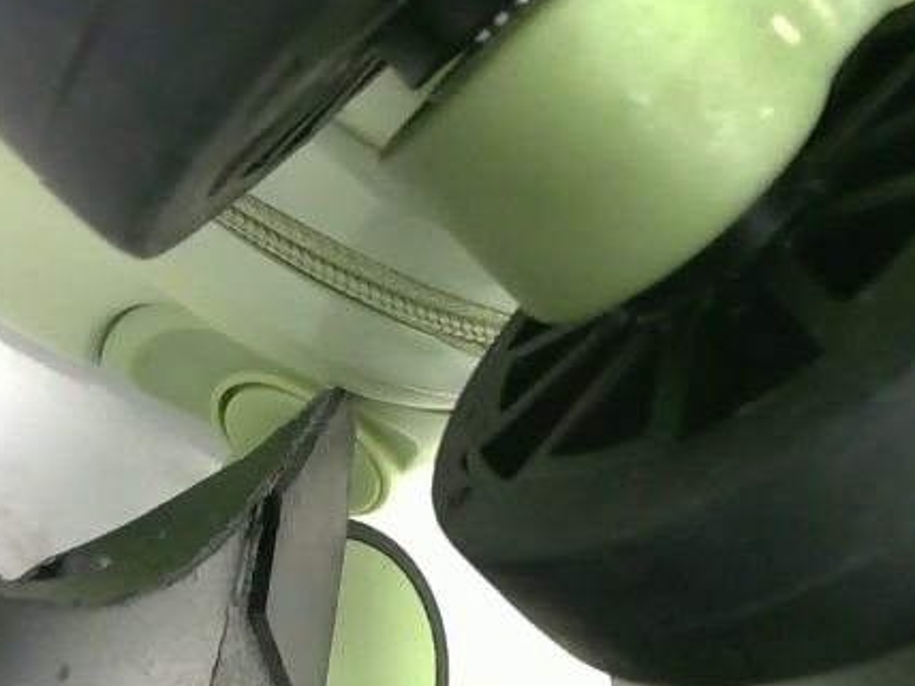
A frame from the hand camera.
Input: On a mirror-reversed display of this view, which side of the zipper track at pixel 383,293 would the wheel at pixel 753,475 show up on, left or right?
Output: Left
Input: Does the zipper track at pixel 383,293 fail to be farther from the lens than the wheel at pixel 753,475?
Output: No
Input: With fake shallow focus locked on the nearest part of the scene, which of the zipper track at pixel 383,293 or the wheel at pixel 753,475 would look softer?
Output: The zipper track
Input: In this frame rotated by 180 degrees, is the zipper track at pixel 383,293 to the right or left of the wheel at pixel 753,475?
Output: Right
